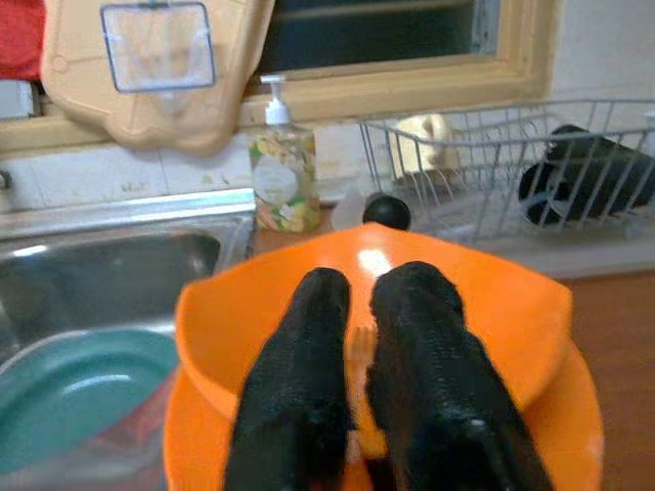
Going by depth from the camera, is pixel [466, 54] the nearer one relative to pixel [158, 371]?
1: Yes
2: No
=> 2
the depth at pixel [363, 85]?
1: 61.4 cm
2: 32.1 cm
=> 1
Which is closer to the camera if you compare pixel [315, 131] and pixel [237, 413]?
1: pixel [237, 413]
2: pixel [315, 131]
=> 1
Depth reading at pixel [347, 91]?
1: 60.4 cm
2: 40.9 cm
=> 1
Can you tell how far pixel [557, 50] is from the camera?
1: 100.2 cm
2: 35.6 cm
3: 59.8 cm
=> 3
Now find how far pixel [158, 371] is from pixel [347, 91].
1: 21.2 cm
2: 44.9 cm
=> 2
